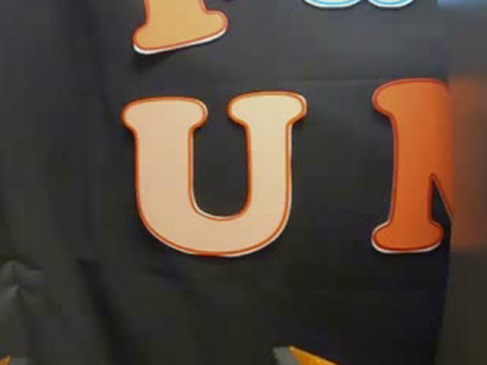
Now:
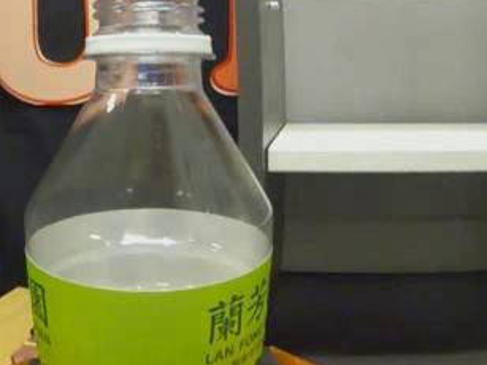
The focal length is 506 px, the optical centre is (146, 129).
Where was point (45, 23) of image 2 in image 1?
[202, 174]
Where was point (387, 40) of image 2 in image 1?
out of view
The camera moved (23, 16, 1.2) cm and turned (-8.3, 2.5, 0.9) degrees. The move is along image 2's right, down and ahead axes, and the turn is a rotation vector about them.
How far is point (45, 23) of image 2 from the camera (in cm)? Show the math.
Same point in image 1: (202, 174)
Lens distortion: too large to triangulate
Estimated depth ≈ 83.2 cm
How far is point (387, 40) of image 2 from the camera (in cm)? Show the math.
Same point in image 1: out of view, so can't triangulate
Estimated depth ≈ 52.6 cm
